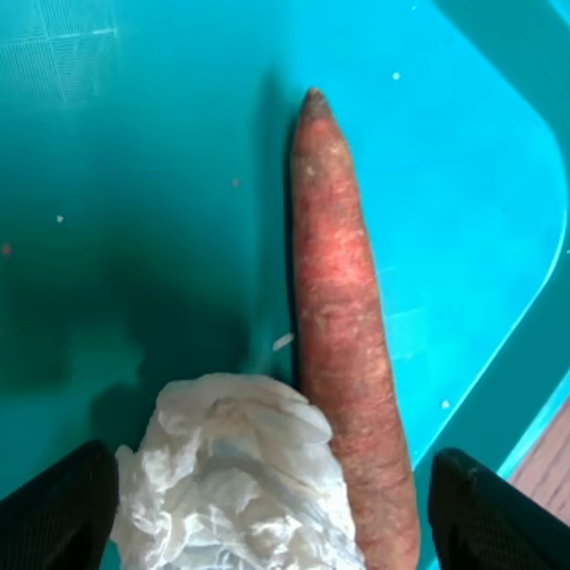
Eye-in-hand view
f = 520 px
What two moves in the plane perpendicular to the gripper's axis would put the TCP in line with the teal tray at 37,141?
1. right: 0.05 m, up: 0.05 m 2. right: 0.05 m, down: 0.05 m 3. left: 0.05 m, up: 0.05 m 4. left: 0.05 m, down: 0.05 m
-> 3. left: 0.05 m, up: 0.05 m
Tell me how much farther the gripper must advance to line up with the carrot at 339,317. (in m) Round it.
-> 0.03 m.
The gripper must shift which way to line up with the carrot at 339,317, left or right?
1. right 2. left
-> 1. right
